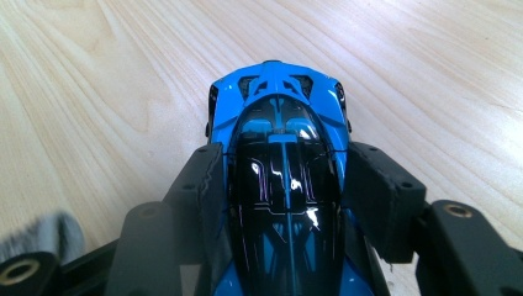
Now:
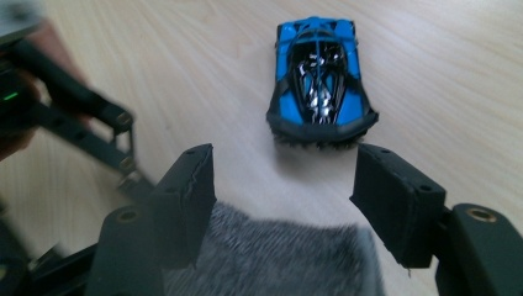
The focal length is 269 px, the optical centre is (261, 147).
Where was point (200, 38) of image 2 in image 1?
[83, 86]
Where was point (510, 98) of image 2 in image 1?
out of view
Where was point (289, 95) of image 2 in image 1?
[232, 279]
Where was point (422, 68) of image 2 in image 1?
[444, 160]
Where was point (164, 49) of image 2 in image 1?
[15, 108]
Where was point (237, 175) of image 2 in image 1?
out of view
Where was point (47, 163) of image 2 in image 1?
out of view
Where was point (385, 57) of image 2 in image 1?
[386, 136]
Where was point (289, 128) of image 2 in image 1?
out of view
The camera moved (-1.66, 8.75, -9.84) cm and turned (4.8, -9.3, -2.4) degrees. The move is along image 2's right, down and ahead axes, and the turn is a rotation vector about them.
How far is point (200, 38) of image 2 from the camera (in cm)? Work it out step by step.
Match in image 1: (83, 86)
Lens distortion: small
Without the rotation = (83, 86) rotated by (-4.8, 9.3, 2.4) degrees = (144, 108)
Shift in y = 108 - 38 = 70 px
Pixels from centre = 108 - 147 = -39 px
Depth = (focal length × move down - pixels from centre × move ahead) / shift = (269 × 8.75 - (-39) × (-9.84)) / 70 = (2353.75 - 383.76) / 70 = 1969.99 / 70 = 28.1 cm
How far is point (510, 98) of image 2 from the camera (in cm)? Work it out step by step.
Match in image 1: out of view, so can't triangulate
Depth by eye ≈ 19.2 cm
